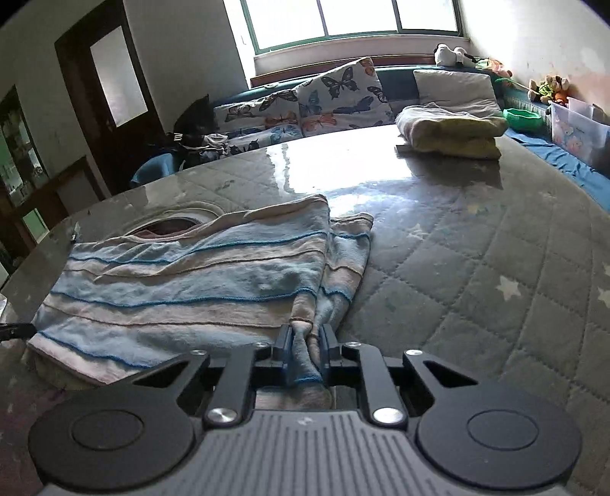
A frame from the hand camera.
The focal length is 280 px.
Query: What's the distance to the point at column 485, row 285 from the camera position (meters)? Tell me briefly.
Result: It's roughly 0.18m from the lens.
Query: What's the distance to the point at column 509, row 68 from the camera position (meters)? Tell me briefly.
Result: It's roughly 1.38m from the lens.
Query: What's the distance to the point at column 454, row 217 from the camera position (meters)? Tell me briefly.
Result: It's roughly 0.24m from the lens.
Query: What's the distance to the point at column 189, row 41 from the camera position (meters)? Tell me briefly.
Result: It's roughly 1.47m from the lens.
